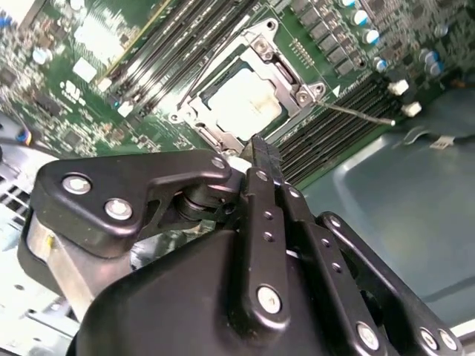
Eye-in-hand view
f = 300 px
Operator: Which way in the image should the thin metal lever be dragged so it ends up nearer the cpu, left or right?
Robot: left
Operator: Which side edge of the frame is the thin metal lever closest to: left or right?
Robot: right
